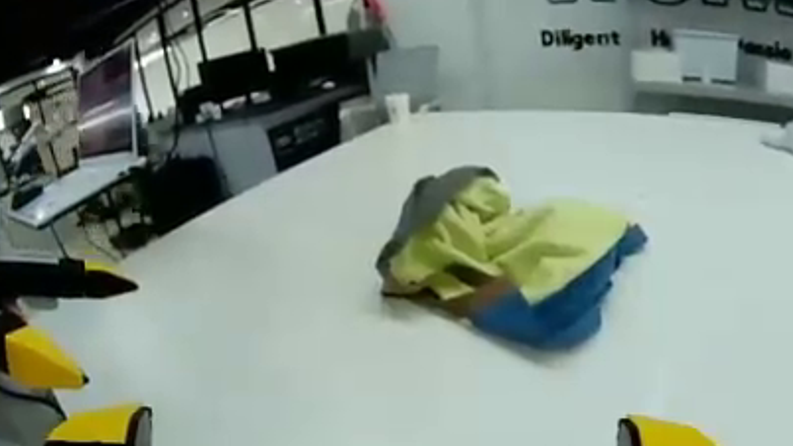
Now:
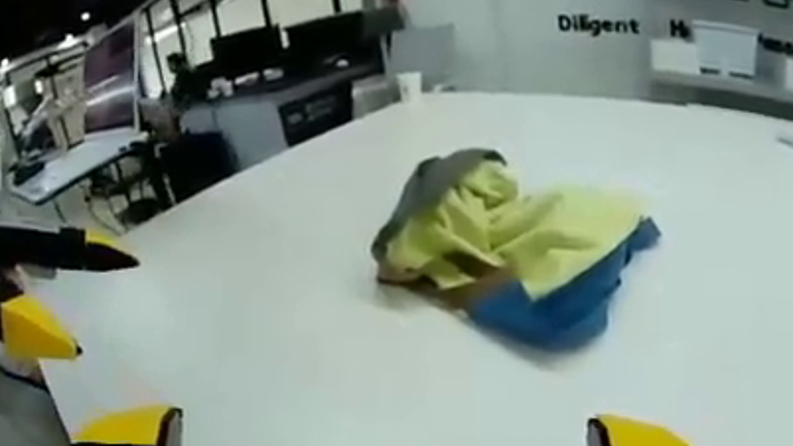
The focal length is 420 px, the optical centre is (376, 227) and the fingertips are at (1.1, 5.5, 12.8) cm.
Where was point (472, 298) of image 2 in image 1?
[473, 307]
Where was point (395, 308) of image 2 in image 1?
[400, 320]
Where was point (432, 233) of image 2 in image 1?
[432, 248]
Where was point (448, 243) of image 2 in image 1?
[448, 257]
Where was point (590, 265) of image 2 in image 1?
[582, 271]
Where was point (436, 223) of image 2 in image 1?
[435, 238]
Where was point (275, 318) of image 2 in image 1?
[282, 335]
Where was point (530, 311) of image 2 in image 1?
[529, 316]
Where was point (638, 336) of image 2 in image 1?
[632, 336]
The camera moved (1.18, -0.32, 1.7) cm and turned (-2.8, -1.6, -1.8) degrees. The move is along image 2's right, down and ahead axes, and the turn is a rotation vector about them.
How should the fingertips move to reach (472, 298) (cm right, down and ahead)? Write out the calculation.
Same point in image 1: (473, 307)
Lens distortion: small
With the camera's turn undone = (473, 307) rotated by (2.8, 1.6, 1.8) degrees = (482, 290)
Shift in x = 482 - 472 = 10 px
Pixels from centre = 482 - 376 = 106 px
Depth = (focal length · move right - pixels from centre · move ahead) / shift = (420 · 1.18 - 106 · 1.7) / 10 = (495.6 - 180.2) / 10 = 315.4 / 10 = 31.5 cm
Right of the camera ≈ 7.5 cm
Down from the camera ≈ 5.5 cm
Offset = (right, down, depth) - fingertips = (7.5, 5.5, 31.5) - (1.1, 5.5, 12.8) = (6.4, 0.0, 18.7) cm
Is that point where the fingertips would close? no
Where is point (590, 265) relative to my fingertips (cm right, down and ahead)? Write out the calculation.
Same point in image 1: (582, 271)
Lens distortion: too large to triangulate
Estimated depth ≈ 30.7 cm
Right of the camera ≈ 17.4 cm
Down from the camera ≈ 3.1 cm
Offset = (right, down, depth) - fingertips = (17.4, 3.1, 30.7) - (1.1, 5.5, 12.8) = (16.3, -2.4, 17.9) cm
Is that point where the fingertips would close? no
